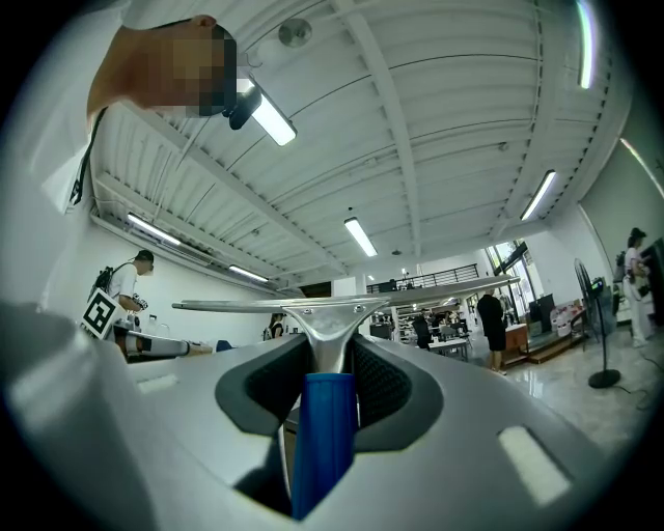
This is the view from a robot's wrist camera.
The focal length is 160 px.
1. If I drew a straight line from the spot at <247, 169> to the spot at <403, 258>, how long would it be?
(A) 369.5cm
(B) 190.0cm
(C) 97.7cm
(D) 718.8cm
A
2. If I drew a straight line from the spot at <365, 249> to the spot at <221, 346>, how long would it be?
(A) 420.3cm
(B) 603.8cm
A
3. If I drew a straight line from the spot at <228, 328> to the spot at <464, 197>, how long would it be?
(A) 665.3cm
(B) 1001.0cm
A
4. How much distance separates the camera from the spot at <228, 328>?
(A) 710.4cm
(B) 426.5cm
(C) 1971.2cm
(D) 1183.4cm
B
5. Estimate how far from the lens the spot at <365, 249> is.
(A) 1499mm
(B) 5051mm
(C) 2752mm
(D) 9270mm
C
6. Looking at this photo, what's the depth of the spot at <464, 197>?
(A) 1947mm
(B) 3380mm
A
